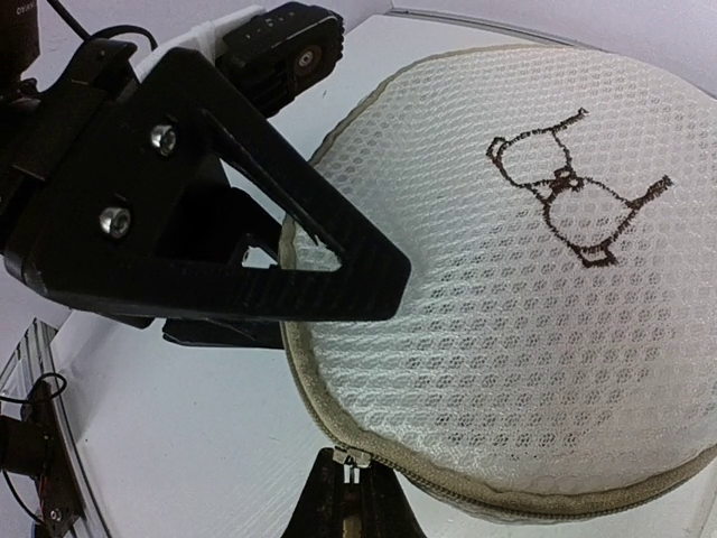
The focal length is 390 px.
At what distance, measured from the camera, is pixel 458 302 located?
8.3 cm

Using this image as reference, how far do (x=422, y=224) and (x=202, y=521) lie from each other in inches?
11.41

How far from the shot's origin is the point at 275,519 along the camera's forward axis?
0.753 feet

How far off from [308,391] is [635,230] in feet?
0.291

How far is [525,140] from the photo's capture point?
0.316ft

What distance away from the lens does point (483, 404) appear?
72 millimetres

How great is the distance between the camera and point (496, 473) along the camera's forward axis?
0.218 ft

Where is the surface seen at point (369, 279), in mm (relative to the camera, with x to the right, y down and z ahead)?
(4, 2, 85)

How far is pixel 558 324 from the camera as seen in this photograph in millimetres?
74

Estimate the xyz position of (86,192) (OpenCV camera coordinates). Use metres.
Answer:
(-0.055, -0.016, 0.066)

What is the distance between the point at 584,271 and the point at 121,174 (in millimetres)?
104

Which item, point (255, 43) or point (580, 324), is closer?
point (580, 324)

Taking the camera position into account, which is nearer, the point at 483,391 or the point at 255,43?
the point at 483,391

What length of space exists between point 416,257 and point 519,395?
0.041m

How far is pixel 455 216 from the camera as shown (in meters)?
0.095

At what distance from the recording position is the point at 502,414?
0.070 m

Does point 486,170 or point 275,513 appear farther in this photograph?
point 275,513

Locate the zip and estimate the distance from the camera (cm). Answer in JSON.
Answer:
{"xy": [352, 457], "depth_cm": 7.7}
